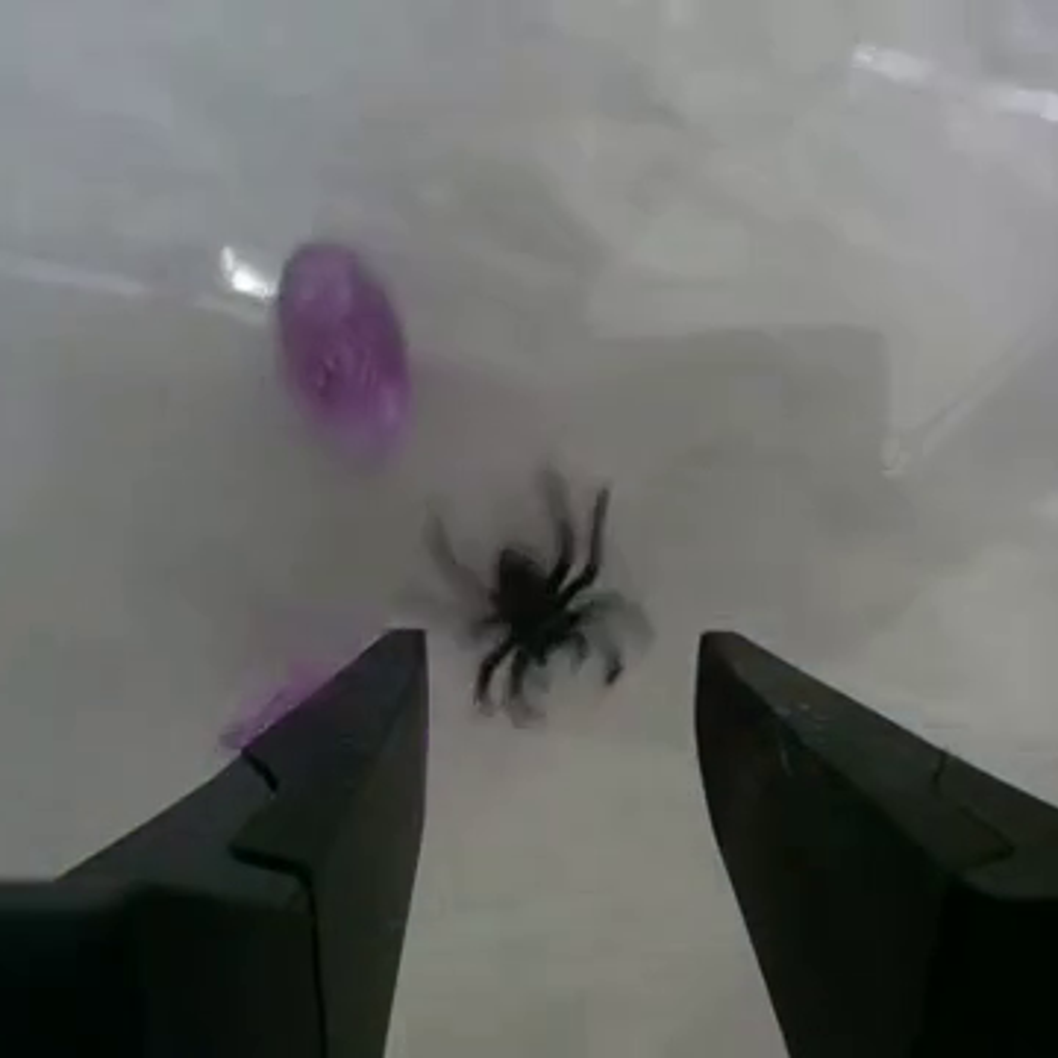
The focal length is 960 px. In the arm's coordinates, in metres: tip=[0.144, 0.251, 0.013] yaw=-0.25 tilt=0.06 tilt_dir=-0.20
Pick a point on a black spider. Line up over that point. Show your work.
Black spider: pixel (545, 615)
Spot straight below the gripper: (560, 586)
Gap right in the image: about -0.002 m
Gap up in the image: about -0.005 m
Image right, in the arm's axes = (cos(yaw), sin(yaw)) = (cos(-0.25), sin(-0.25)) = (0.969, -0.247)
Image up, in the arm's axes = (-sin(yaw), cos(yaw)) = (0.247, 0.969)
Move = gap right * image right + gap up * image up = -0.002 * (0.969, -0.247) + (-0.005) * (0.247, 0.969) = (-0.003, -0.004) m
Goal = tip + move = (0.144, 0.251) + (-0.003, -0.004) = (0.141, 0.247) m
Length of the move = sqrt((-0.003)^2 + (-0.004)^2) = 0.005 m
Already lined up (within 0.02 m)? 0.005 < 0.02, so yes
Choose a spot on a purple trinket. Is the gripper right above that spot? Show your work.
Purple trinket: pixel (342, 348)
Spot straight below the gripper: (560, 586)
Gap right in the image: about -0.028 m
Gap up in the image: about 0.033 m
Image right, in the arm's axes = (cos(yaw), sin(yaw)) = (cos(-0.25), sin(-0.25)) = (0.969, -0.247)
Image up, in the arm's axes = (-sin(yaw), cos(yaw)) = (0.247, 0.969)
Move = gap right * image right + gap up * image up = -0.028 * (0.969, -0.247) + 0.033 * (0.247, 0.969) = (-0.019, 0.039) m
Goal = tip + move = (0.144, 0.251) + (-0.019, 0.039) = (0.125, 0.290) m
Length of the move = sqrt((-0.019)^2 + 0.039^2) = 0.043 m
Lined up (within 0.02 m)? 0.043 >= 0.02, so no
